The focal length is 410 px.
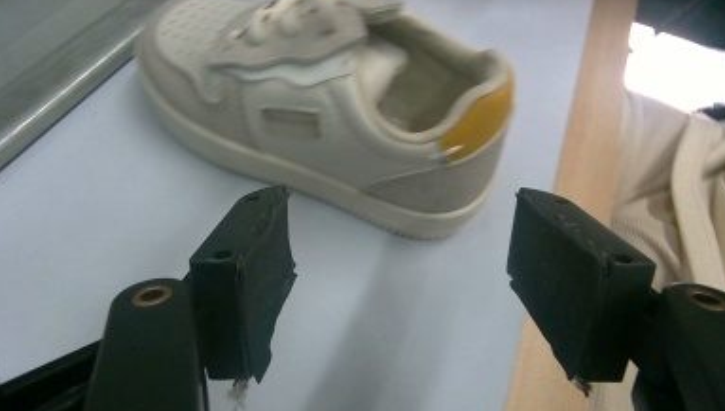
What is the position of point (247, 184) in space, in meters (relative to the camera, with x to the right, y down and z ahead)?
(-0.049, -0.009, 0.175)

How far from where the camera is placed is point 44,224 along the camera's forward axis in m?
0.153

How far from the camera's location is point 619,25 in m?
0.321

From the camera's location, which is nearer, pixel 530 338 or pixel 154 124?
pixel 530 338

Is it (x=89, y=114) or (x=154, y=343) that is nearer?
(x=154, y=343)

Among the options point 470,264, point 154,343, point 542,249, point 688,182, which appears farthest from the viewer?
point 688,182

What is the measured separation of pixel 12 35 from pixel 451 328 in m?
0.240

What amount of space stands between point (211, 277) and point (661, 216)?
29.6cm

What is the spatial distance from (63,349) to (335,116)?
0.382 feet

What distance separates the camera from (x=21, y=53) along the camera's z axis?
18.9 cm

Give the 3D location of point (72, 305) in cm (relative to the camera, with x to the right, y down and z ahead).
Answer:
(-9.9, 3.4, 14.0)

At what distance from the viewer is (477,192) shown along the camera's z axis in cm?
15.5

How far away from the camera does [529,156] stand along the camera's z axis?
0.208m

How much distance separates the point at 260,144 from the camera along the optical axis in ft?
0.512

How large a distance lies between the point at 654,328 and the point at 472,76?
11.4 cm

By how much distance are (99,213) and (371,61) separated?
0.120 meters

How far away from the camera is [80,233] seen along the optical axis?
153 mm

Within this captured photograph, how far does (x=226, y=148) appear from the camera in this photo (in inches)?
6.42

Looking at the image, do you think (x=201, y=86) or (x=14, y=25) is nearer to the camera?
(x=201, y=86)

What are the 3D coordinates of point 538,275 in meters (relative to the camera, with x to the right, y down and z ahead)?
(0.038, 0.015, 0.089)

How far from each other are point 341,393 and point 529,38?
239 mm

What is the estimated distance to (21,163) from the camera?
164mm

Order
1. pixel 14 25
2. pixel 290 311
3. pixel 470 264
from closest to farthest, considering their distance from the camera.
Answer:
pixel 290 311 < pixel 470 264 < pixel 14 25
